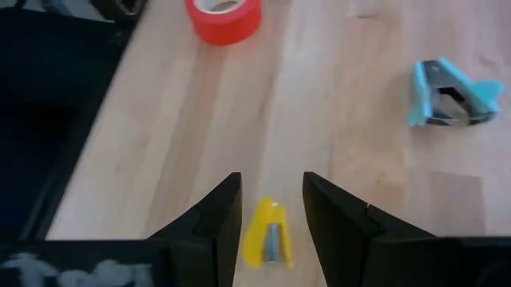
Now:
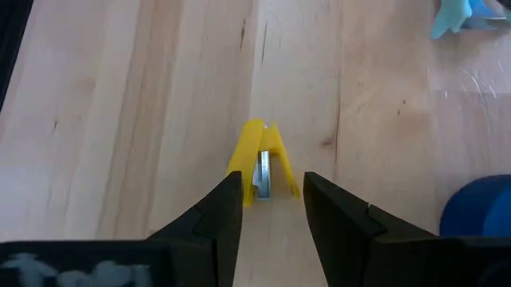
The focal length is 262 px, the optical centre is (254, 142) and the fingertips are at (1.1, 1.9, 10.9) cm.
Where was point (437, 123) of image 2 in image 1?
[408, 193]
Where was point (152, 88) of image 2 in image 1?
[189, 150]
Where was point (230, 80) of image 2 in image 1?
[249, 146]
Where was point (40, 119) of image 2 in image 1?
[107, 165]
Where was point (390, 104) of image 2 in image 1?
[371, 174]
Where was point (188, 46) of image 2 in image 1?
[219, 119]
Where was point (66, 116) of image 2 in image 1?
[124, 166]
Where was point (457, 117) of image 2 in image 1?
[426, 190]
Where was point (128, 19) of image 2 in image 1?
[179, 97]
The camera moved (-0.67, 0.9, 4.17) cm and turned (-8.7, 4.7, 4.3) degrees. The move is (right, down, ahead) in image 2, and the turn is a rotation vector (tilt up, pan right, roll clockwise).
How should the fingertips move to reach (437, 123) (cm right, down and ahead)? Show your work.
Match in image 1: (408, 193)
Lens distortion: small
With the camera's turn undone = (408, 193) rotated by (8.7, -4.7, -4.3) degrees = (380, 141)
Disparity in x = 380 - 437 = -57 px
Pixels from centre = 380 - 254 = 126 px
Depth = (focal length * move right - pixels from centre * move ahead) / disparity = (262 * (-0.67) - 126 * 4.17) / (-57) = (-175.54 - 525.42) / (-57) = -700.96 / (-57) = 12.3 cm
Right of the camera = (x - centre x) * depth / focal length = (437 - 254) * 12.3 / 262 = 8.6 cm
Down from the camera = (y - centre y) * depth / focal length = (123 - 142) * 12.3 / 262 = -0.9 cm
From the fingertips = (right, down, depth) - fingertips = (8.6, -0.9, 12.3) - (1.1, 1.9, 10.9) = (7.5, -2.8, 1.4) cm
Between the fingers? no
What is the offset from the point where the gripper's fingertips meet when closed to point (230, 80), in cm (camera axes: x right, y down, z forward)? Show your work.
Match in image 1: (249, 146)
Lens distortion: small
With the camera's turn undone = (249, 146) rotated by (8.7, -4.7, -4.3) degrees = (226, 107)
Disparity in y = 107 - 80 = 27 px
Pixels from centre = 107 - 142 = -35 px
Depth = (focal length * move down - pixels from centre * move ahead) / disparity = (262 * 0.9 - (-35) * 4.17) / 27 = (235.8 - (-145.95)) / 27 = 381.75 / 27 = 14.1 cm
Right of the camera = (x - centre x) * depth / focal length = (230 - 254) * 14.1 / 262 = -1.3 cm
Down from the camera = (y - centre y) * depth / focal length = (80 - 142) * 14.1 / 262 = -3.3 cm
From the fingertips = (right, down, depth) - fingertips = (-1.3, -3.3, 14.1) - (1.1, 1.9, 10.9) = (-2.4, -5.2, 3.2) cm
Between the fingers? no
